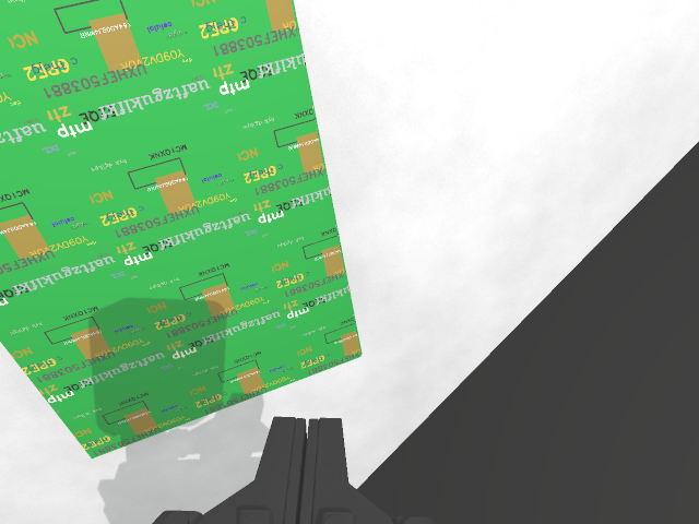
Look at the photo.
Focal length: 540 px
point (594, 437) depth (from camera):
55.1 centimetres.
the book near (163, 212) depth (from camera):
19.0 centimetres.
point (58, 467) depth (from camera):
26.5 centimetres.
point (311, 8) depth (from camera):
19.0 centimetres.
